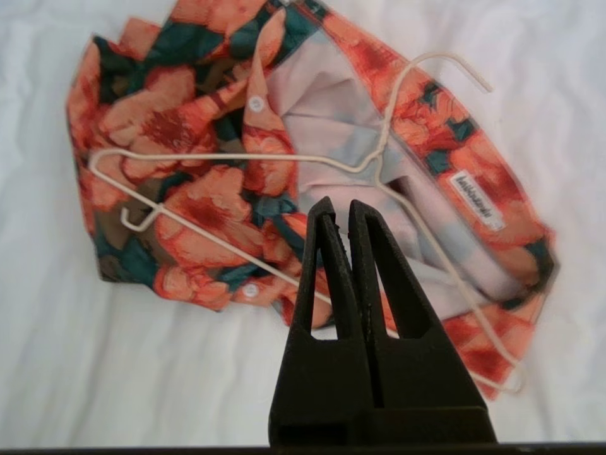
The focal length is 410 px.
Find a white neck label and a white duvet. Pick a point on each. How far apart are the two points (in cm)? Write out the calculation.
White neck label: pixel (478, 201), depth ≈ 32.3 cm
White duvet: pixel (62, 361), depth ≈ 36.3 cm
Gap in the image plane ≈ 38.5 cm
Depth gap = 36.3 − 32.3 = 4.0 cm
Total distance = √(gap in the image plane² + depth gap²) = √(38.5² + 4.0²) = 38.7 cm
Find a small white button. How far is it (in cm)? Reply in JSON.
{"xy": [255, 102], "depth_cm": 29.9}
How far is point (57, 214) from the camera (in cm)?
36.4
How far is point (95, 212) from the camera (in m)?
0.33
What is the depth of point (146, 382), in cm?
36.4
